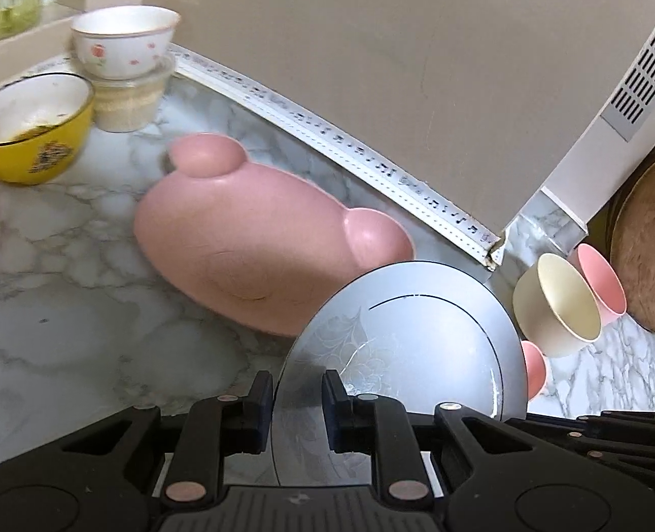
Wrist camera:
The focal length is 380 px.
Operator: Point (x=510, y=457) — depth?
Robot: 6.3 cm
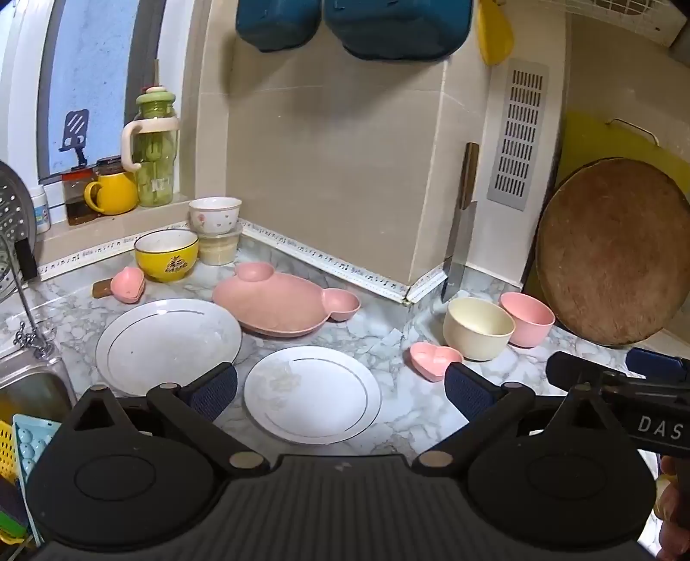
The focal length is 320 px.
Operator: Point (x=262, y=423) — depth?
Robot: 31.2 cm
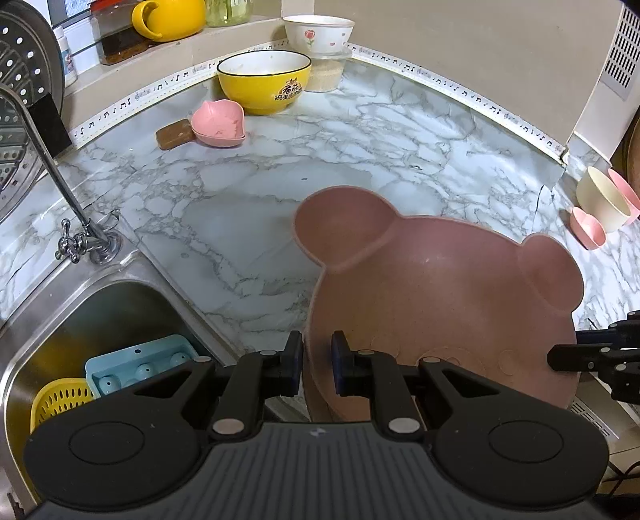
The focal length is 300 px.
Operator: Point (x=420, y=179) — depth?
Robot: 32.7 cm
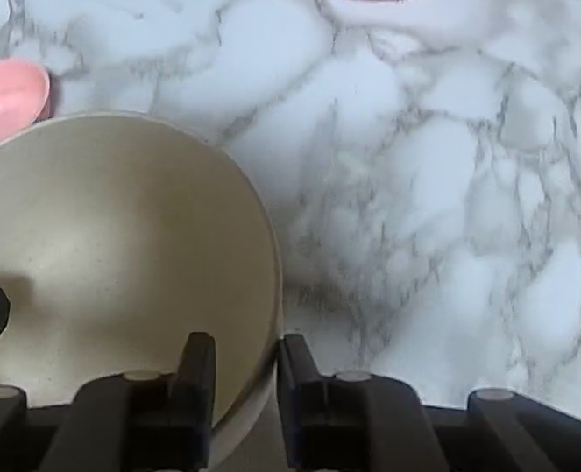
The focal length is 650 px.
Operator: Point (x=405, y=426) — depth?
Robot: 8.6 cm
